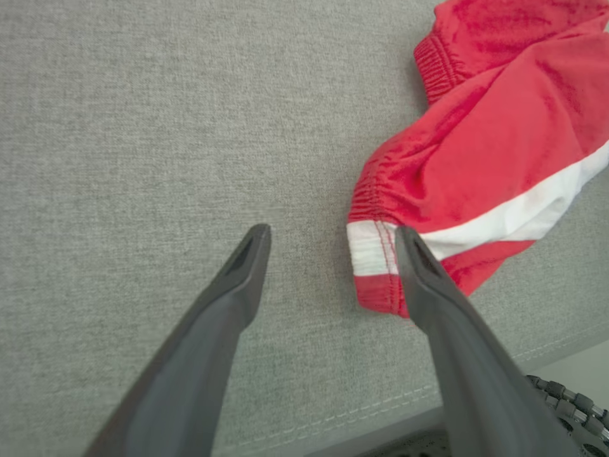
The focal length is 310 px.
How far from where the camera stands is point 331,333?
149mm

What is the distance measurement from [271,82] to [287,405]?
0.16 m

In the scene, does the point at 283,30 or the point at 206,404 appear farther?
the point at 283,30

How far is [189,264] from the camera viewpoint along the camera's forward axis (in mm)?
135

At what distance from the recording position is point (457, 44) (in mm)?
176

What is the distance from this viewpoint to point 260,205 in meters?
0.15

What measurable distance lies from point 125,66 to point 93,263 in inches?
3.59

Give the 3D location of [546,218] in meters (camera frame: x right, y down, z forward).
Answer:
(0.122, -0.005, 0.147)

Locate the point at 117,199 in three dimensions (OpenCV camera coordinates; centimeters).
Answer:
(-7.7, -1.2, 13.2)

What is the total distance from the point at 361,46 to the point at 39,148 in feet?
0.58

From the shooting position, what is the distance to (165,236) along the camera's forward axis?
13.4 centimetres

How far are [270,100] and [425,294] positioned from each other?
127mm

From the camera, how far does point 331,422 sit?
0.474 ft

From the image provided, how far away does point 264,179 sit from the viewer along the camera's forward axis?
0.494ft

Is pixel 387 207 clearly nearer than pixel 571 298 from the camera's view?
Yes

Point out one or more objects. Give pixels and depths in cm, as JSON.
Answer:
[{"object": "garment", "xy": [507, 127], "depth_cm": 14.1}]

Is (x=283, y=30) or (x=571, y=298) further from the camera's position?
(x=571, y=298)

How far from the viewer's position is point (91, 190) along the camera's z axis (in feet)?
0.43
